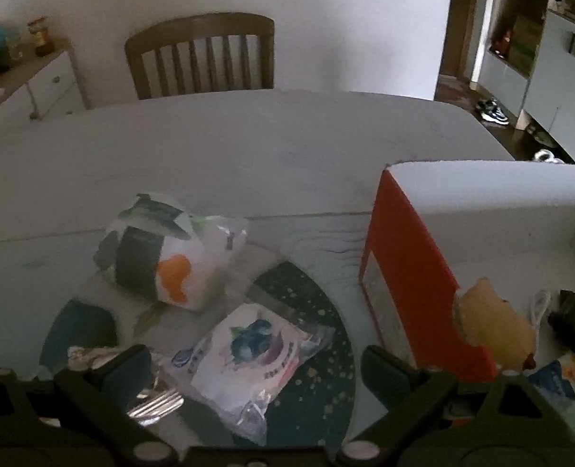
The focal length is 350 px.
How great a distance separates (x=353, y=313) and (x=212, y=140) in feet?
0.838

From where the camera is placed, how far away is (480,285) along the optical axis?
21.5 cm

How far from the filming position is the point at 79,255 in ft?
0.885

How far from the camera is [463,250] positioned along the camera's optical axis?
0.884 ft

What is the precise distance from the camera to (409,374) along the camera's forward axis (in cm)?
9.2

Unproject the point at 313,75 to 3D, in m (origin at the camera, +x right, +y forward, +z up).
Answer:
(0.087, 1.039, 0.497)

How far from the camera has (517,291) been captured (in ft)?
0.869

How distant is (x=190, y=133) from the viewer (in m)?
0.406

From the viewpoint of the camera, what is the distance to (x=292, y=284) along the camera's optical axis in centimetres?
26.8

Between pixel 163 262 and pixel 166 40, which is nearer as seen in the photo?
pixel 163 262

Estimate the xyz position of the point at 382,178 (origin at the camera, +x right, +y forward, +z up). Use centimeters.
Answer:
(5.6, 20.5, 3.3)

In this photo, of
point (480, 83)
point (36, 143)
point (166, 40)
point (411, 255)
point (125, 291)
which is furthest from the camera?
point (480, 83)

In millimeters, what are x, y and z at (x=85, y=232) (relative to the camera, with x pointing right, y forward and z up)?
(-183, 289, 5)

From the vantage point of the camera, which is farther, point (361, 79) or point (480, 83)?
point (480, 83)

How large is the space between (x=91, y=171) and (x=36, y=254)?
12.3 cm

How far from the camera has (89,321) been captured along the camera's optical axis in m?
0.232

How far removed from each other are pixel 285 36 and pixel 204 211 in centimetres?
82.3

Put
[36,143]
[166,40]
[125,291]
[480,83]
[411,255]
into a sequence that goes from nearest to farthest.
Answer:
[411,255]
[125,291]
[36,143]
[166,40]
[480,83]

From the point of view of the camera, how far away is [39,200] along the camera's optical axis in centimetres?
32.2

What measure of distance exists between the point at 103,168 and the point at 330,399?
33.2 cm

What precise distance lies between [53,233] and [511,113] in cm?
279.8

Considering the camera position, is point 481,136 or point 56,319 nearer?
point 56,319

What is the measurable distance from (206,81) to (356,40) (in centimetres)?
46.5
